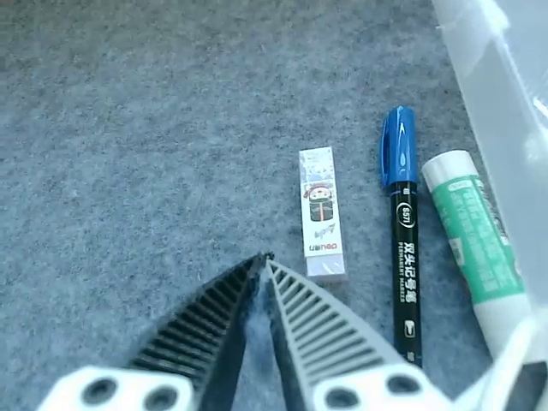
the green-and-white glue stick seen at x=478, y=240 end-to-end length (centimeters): 7.3
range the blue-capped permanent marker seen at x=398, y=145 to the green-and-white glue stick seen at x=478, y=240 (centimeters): 5.6
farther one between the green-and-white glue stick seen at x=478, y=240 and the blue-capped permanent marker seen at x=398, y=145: blue-capped permanent marker
